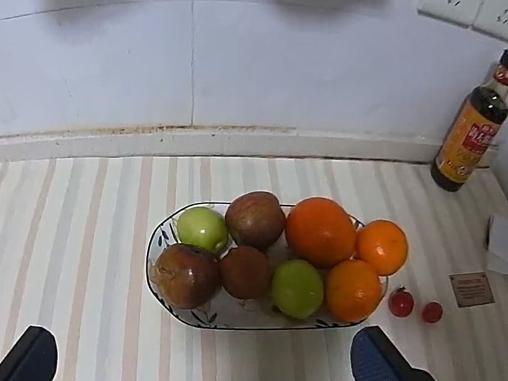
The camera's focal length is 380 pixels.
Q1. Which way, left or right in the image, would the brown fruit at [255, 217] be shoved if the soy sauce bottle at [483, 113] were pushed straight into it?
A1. left

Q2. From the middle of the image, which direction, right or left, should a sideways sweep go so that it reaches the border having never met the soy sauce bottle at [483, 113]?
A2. left

